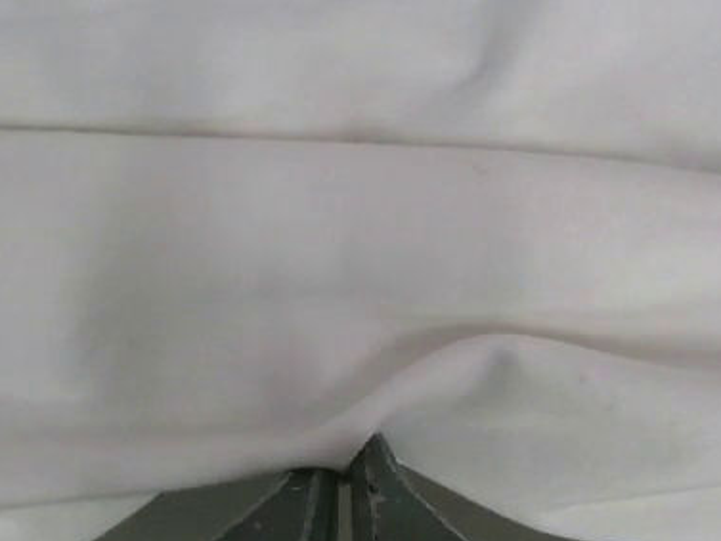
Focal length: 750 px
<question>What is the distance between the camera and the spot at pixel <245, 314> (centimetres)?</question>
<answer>14.0</answer>
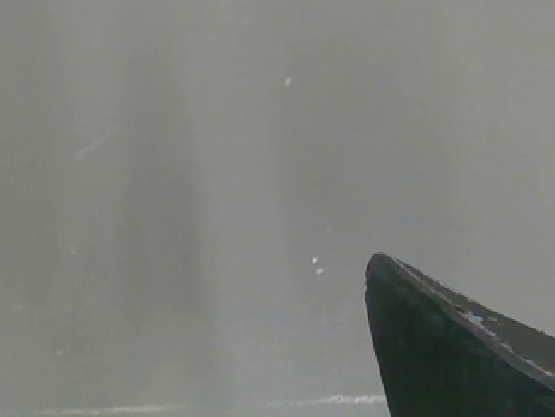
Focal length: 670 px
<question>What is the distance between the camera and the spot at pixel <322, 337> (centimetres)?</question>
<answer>30.4</answer>
